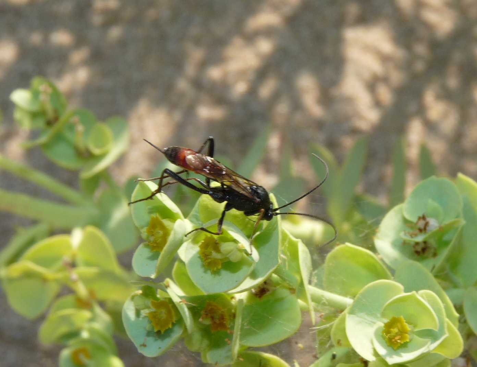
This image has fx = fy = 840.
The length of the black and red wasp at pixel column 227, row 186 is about 1.9 cm.
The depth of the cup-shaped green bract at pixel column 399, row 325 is 6.9 cm.
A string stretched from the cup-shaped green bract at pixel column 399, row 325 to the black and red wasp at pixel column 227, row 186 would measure 1.9 cm.
